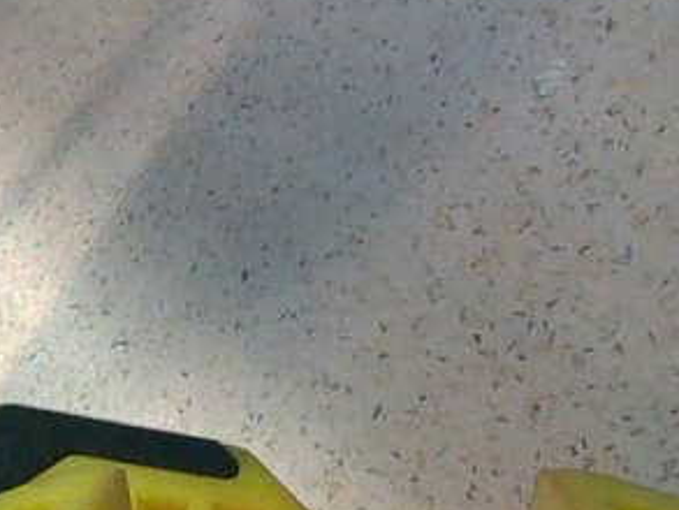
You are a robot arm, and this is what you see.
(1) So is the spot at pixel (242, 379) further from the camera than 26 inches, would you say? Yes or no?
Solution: No.
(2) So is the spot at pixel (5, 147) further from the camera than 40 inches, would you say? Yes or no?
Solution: No.
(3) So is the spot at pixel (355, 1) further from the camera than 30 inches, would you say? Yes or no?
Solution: No.
